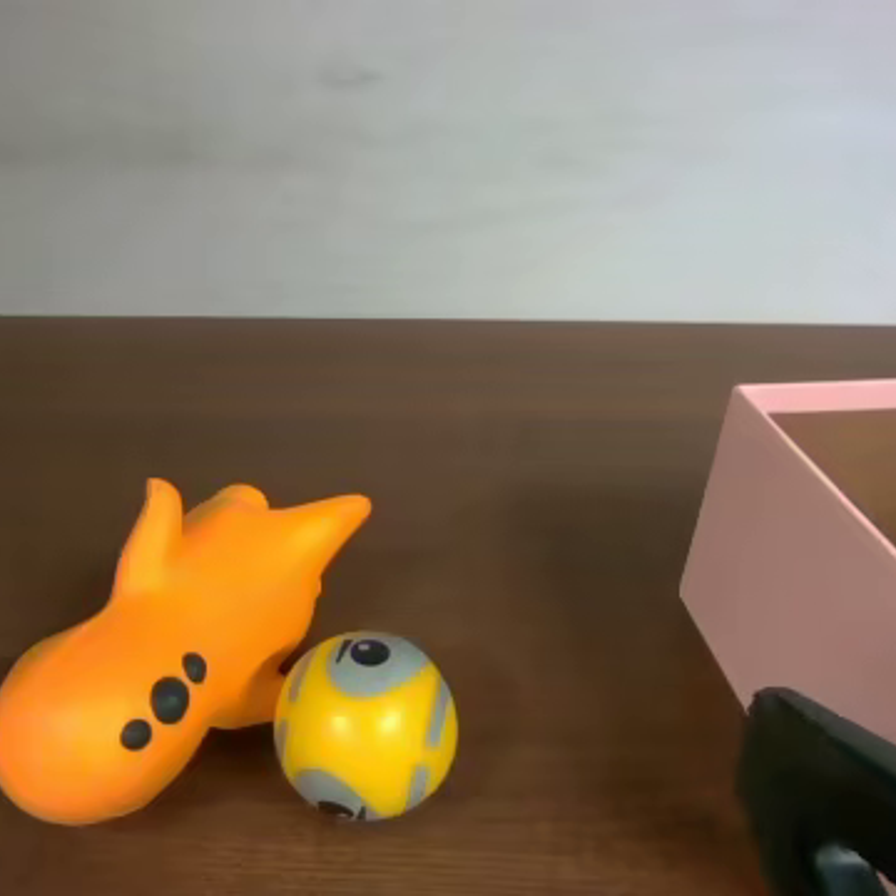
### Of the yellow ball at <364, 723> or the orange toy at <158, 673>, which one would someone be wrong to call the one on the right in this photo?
the orange toy

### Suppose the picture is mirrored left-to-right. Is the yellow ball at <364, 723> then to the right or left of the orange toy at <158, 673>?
left

